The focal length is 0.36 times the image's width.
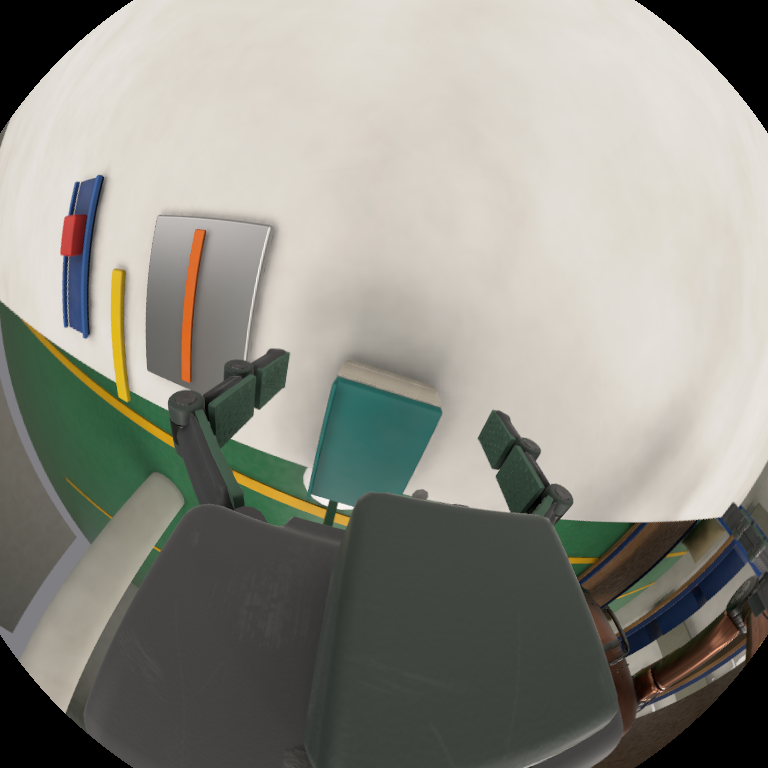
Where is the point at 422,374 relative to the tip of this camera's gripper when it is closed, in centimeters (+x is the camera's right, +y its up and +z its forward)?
(3.8, 1.8, 11.9)

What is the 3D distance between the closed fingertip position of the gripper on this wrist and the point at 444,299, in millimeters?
138

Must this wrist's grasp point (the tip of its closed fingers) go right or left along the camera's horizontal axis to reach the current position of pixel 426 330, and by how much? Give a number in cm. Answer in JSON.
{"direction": "right", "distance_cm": 4.0}

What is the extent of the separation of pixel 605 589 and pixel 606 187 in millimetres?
4306

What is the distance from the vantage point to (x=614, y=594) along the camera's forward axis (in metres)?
2.20

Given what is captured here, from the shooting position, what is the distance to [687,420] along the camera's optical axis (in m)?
0.29

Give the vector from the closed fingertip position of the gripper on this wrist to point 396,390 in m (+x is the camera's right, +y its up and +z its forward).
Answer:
(0.009, 0.002, 0.079)

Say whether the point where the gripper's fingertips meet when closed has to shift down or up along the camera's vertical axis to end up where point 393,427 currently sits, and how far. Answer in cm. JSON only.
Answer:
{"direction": "down", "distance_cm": 3.1}

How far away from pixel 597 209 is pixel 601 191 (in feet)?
0.09

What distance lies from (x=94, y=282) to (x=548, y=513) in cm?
61.2

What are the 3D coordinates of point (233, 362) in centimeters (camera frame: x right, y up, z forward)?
(-7.6, 1.1, 12.5)

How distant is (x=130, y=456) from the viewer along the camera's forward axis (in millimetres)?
1519

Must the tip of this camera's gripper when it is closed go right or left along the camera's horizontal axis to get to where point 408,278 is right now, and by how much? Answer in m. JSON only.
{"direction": "right", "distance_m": 0.021}

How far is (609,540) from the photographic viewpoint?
1.65 meters

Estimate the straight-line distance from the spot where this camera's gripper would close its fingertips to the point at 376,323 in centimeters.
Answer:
12.2

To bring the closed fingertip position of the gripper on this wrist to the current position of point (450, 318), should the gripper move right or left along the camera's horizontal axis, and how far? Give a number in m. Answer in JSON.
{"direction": "right", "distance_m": 0.064}

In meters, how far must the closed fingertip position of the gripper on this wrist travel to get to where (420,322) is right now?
0.12

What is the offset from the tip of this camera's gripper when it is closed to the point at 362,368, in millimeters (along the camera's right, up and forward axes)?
(-24, 24, 101)

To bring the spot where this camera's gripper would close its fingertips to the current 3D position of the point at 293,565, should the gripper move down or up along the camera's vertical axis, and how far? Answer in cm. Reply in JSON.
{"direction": "down", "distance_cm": 2.2}

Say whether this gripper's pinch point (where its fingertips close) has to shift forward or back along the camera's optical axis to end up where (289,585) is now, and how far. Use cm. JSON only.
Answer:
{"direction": "back", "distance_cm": 13.8}
